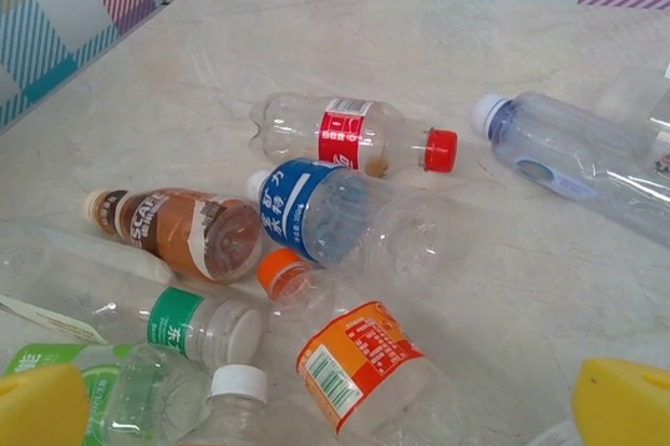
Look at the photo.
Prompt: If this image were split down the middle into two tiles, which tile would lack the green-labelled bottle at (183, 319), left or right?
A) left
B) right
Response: B)

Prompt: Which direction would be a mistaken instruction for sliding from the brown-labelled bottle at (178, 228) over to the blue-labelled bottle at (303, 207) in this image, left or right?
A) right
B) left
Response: B)

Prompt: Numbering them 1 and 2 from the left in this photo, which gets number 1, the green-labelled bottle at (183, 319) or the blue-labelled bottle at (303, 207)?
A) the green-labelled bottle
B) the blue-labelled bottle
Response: A)

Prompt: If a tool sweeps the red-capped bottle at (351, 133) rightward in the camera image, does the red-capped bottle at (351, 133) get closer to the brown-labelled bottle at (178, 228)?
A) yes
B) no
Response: B)

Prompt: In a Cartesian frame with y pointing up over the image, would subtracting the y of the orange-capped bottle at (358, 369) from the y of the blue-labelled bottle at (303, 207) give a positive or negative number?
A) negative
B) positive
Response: B)

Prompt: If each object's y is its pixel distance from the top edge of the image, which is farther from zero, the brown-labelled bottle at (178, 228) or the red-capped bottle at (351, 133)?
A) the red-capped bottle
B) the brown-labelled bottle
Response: B)

